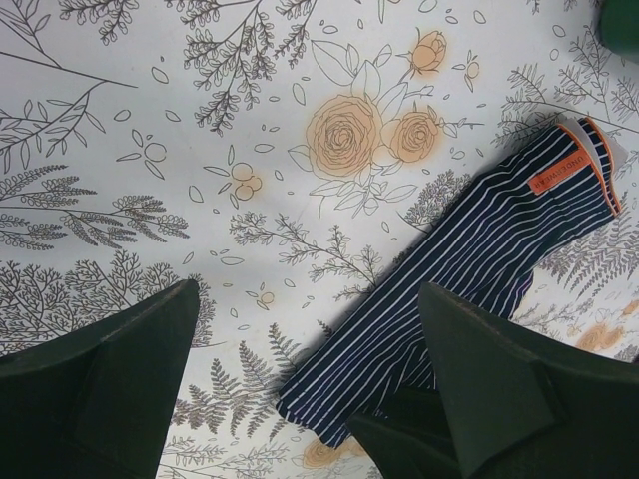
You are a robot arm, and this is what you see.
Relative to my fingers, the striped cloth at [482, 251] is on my right.
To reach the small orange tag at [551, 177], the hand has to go right.
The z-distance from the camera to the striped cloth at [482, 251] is 24.2 cm.
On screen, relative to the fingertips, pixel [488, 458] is lower.
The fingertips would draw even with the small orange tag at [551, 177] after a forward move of 8.1 cm.
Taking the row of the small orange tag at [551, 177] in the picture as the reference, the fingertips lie below it.
